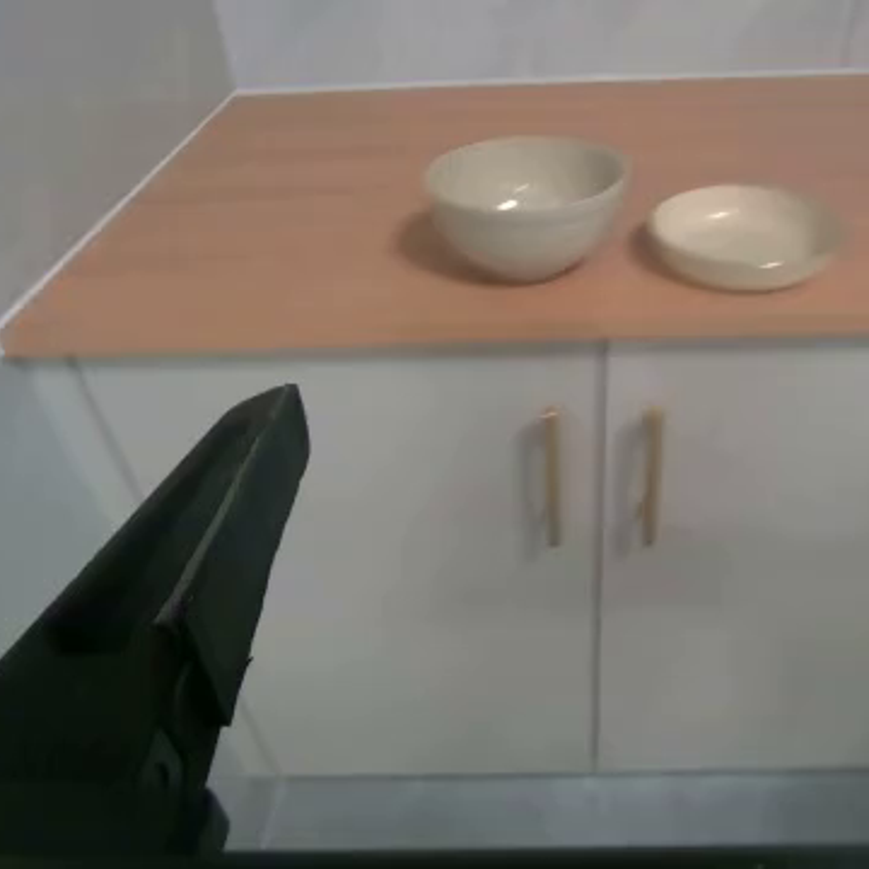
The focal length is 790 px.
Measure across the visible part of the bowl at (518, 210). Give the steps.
Physical size ≈ 12.1 cm
Opposite edges: (433, 210), (616, 210)
Size in the image = 616 - 433 = 183 px
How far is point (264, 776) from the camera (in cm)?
99.7
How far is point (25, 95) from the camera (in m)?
0.575
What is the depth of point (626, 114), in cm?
87.3
